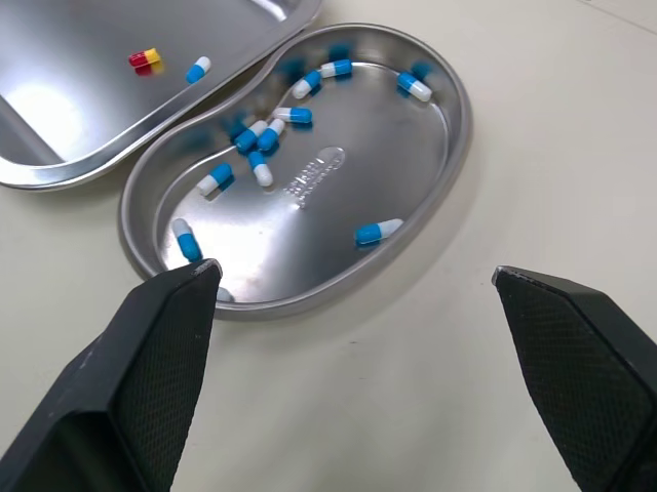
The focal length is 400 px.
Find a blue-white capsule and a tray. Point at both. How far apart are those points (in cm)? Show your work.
Blue-white capsule: pixel (341, 67), depth ~ 22.5 cm
Tray: pixel (388, 149), depth ~ 20.8 cm
Gap in the image plane ~ 5.6 cm
Depth gap = 22.5 - 20.8 = 1.7 cm
Total distance = sqrt(gap in the image plane**2 + depth gap**2) = sqrt(5.6**2 + 1.7**2) = 5.9 cm
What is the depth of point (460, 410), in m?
0.15
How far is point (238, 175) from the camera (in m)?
0.20
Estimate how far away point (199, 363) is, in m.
0.09
